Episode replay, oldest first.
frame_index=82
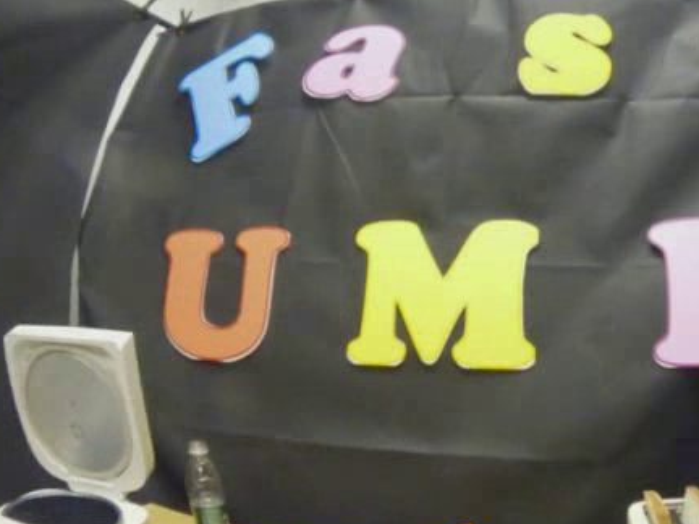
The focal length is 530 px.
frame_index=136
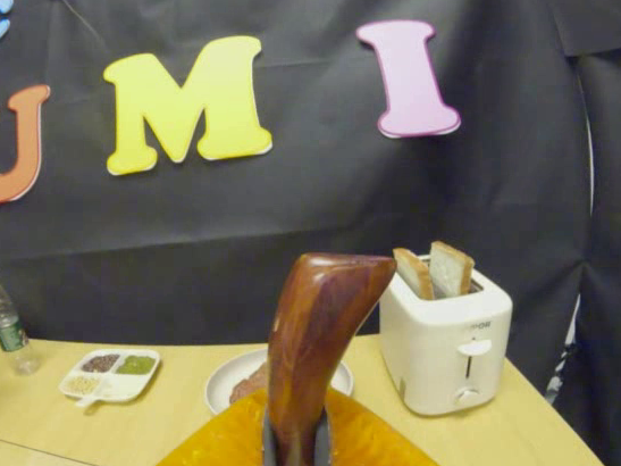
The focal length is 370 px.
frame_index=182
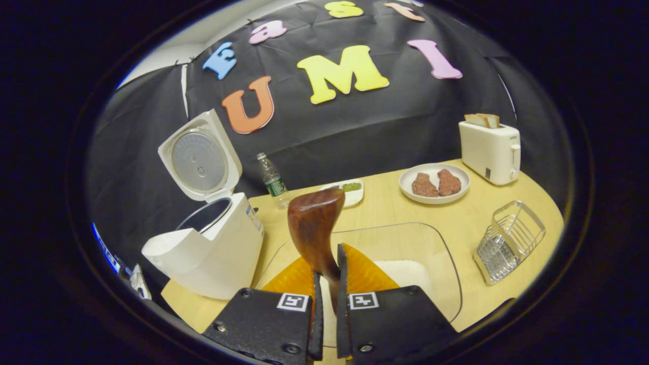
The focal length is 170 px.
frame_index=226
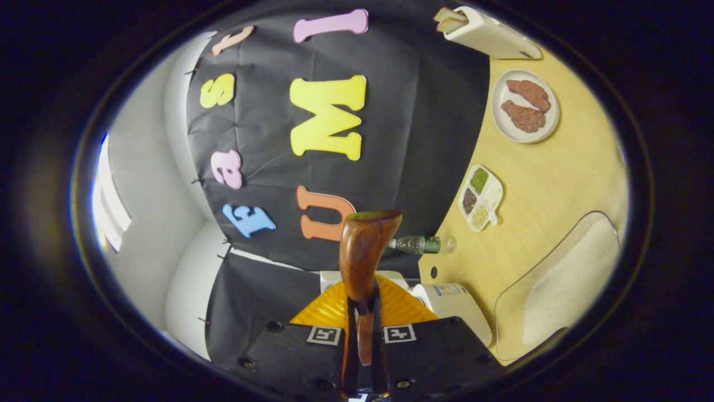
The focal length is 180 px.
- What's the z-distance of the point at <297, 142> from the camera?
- 63.0 centimetres.
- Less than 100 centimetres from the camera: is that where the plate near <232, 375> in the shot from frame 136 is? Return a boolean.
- True
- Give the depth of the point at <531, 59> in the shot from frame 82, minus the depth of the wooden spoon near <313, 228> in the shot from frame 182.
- 93.7 centimetres.
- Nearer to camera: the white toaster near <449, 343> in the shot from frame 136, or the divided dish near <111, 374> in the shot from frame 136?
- The white toaster.
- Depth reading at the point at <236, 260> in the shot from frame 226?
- 102.3 centimetres.
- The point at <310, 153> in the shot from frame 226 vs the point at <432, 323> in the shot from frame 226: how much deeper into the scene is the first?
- 59.6 centimetres.
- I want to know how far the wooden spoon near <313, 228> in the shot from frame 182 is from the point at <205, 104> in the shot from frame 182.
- 107.2 centimetres.
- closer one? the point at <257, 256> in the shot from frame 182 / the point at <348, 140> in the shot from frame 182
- The point at <257, 256> in the shot from frame 182.
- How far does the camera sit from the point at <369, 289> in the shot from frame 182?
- 7.4 centimetres.
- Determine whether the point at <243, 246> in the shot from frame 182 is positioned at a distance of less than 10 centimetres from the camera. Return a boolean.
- False
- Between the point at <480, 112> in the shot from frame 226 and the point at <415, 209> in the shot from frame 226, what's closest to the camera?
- The point at <480, 112> in the shot from frame 226.
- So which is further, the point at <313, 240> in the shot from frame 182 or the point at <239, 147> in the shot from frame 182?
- The point at <239, 147> in the shot from frame 182.
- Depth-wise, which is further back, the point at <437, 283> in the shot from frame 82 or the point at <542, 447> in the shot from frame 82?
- The point at <437, 283> in the shot from frame 82.
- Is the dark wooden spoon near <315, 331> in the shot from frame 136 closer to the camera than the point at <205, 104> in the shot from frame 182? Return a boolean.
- True
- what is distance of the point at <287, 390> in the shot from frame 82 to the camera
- 100.1 centimetres.
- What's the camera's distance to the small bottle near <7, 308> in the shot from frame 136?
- 46.1 centimetres.
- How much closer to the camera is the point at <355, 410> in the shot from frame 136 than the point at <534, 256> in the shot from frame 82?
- 77.7 centimetres.
